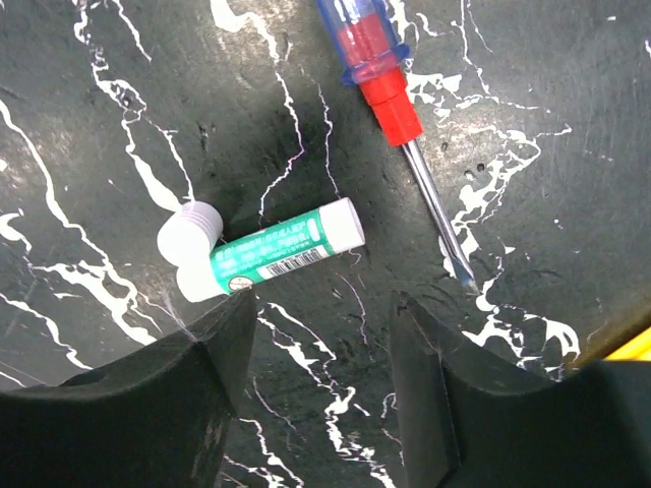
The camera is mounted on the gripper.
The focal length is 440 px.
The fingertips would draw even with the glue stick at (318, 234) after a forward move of 0.028 m.
